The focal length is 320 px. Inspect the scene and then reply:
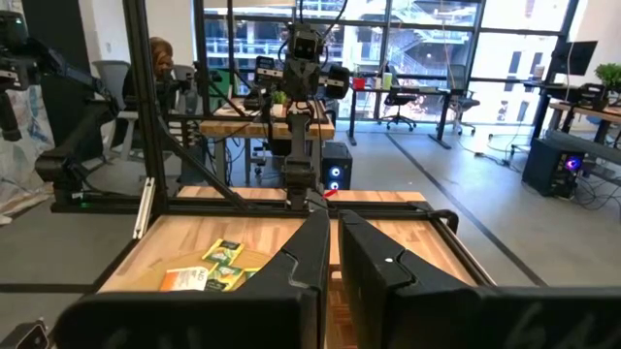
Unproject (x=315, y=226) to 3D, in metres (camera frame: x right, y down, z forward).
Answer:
(0.002, 0.015, 0.091)

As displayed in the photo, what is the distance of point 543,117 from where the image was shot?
382.5 centimetres

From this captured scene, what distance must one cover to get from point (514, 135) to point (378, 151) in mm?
2100

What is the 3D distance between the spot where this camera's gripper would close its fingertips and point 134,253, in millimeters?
695

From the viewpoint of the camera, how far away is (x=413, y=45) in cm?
429.8

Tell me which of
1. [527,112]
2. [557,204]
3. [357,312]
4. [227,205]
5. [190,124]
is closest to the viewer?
[357,312]

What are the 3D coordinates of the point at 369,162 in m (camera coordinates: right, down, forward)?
(0.718, -0.150, 3.810)

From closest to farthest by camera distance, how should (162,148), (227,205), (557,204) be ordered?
(162,148) < (227,205) < (557,204)

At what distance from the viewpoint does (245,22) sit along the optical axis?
12.223ft

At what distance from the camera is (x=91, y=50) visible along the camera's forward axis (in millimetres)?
3005

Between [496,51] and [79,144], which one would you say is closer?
[79,144]

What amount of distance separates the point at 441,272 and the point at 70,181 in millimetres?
958

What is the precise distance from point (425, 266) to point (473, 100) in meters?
5.137

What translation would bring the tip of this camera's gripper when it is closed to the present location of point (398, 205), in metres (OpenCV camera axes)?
(0.248, 0.069, 0.813)

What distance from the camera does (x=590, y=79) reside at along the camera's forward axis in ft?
12.527

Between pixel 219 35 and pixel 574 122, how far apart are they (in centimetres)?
409.4

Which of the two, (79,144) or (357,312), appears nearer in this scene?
(357,312)

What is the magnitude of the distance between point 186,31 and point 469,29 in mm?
3634

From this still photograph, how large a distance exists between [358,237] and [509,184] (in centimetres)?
388.2

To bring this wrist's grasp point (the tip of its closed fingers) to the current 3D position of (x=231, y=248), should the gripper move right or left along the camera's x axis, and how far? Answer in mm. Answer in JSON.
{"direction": "left", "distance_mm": 182}

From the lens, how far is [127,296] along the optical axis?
0.116ft

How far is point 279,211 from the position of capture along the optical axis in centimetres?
84.6

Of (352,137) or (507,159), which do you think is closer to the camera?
(507,159)

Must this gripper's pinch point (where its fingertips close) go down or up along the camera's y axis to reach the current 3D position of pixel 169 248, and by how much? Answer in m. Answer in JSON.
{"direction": "down", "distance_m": 0.143}

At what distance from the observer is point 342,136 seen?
4.624 metres

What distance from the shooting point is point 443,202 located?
287.7 cm

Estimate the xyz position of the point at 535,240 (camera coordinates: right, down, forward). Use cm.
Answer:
(167.9, 49.1, 233.7)
